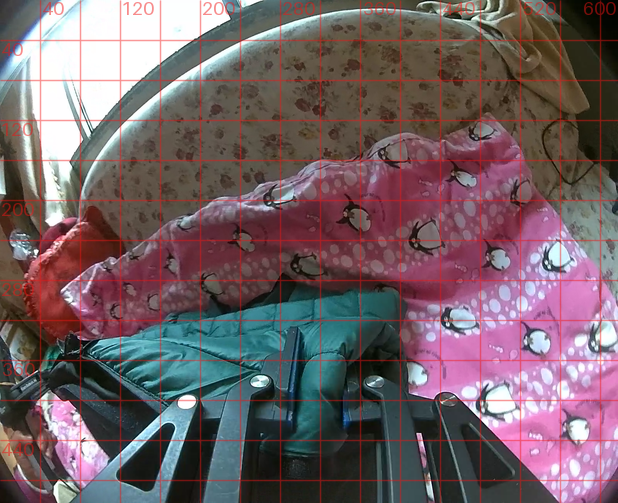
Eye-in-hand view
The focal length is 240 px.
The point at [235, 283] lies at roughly 16.1 inches from the camera.
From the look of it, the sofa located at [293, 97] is 12.4 inches from the camera.
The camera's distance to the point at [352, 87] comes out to 11.6 inches.
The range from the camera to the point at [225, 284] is 16.3 inches.
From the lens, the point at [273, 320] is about 11.4 inches away.
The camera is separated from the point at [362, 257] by 13.7 inches.
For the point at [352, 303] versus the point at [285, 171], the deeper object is the point at [285, 171].
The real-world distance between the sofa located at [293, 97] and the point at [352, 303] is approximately 13.3 inches.
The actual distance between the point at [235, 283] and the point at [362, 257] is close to 8.7 inches.
